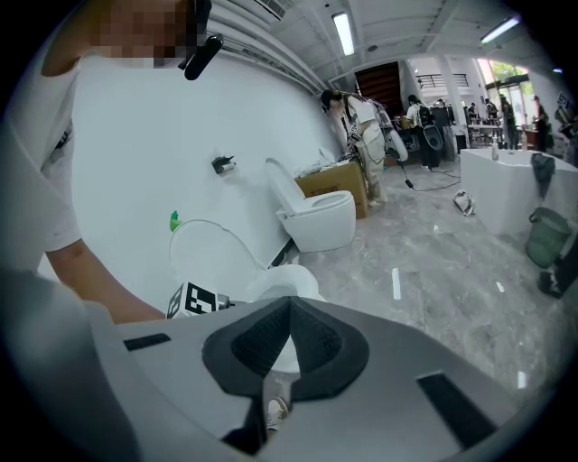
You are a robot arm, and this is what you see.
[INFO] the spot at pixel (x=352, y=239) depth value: 1282 millimeters.
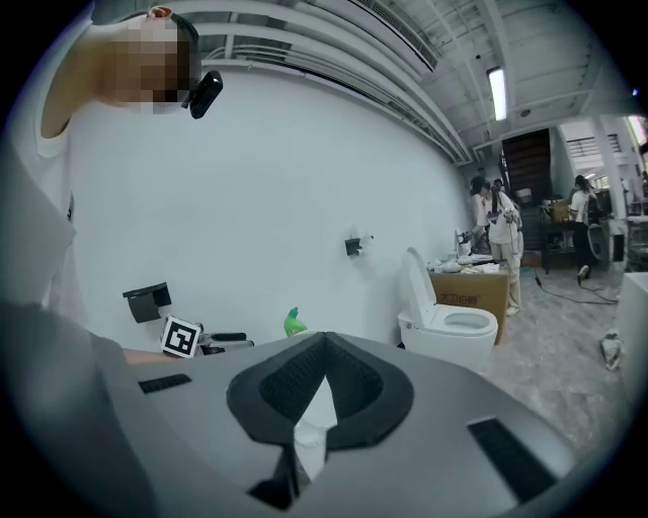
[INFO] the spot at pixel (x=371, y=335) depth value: 1061 millimeters.
